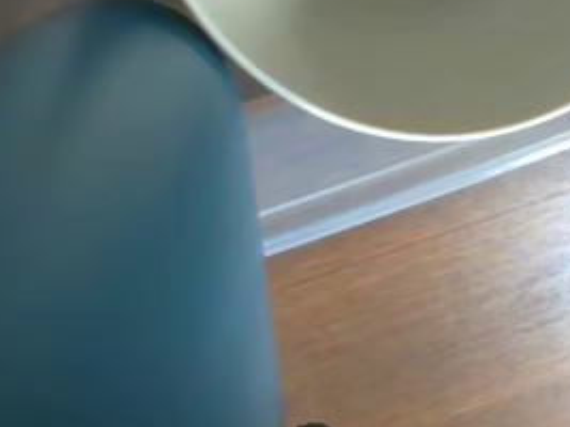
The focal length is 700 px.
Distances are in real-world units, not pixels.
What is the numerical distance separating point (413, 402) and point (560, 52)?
0.672ft

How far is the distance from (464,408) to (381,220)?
0.393 ft

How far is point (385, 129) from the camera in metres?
0.191

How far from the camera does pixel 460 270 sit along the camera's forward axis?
0.324 meters

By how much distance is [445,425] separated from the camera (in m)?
0.359

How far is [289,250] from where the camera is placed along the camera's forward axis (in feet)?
1.009

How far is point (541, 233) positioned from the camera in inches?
12.70

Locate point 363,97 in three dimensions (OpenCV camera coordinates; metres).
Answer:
(0.023, -0.034, 0.203)

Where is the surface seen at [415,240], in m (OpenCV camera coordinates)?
(0.059, 0.012, 0.314)

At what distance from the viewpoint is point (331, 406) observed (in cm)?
34.4

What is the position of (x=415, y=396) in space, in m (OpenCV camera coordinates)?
(0.066, 0.092, 0.349)

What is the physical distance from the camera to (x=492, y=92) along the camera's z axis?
0.664 ft

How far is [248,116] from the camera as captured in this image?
281 mm

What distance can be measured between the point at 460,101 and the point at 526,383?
0.209m

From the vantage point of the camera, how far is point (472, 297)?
33.1 centimetres

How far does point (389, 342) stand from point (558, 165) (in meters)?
0.113
